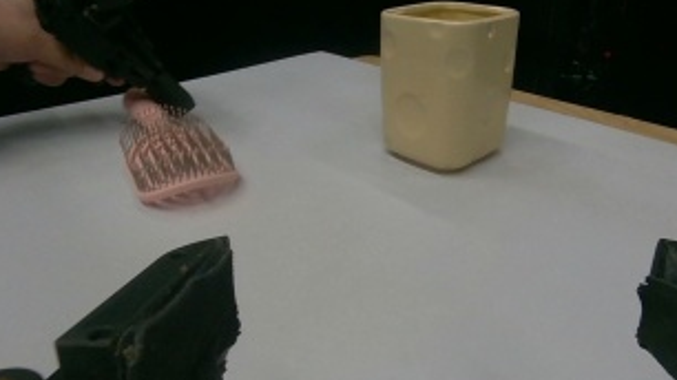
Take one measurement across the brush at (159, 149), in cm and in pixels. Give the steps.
Physical size ≈ 6.6 cm
Edge pixels: (126, 164), (210, 129)
Size in the image = √((210 - 126)² + (164 - 129)²) = 91 px
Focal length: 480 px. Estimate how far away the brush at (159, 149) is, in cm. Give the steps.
Depth = focal length · physical size / size in the image = 480 · 6.6 / 91 = 34.8 cm
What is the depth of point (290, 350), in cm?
22.2
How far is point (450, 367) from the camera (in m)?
0.212
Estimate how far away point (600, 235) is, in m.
0.297
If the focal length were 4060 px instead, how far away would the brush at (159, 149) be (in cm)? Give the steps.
Depth = focal length · physical size / size in the image = 4060 · 6.6 / 91 = 294.5 cm
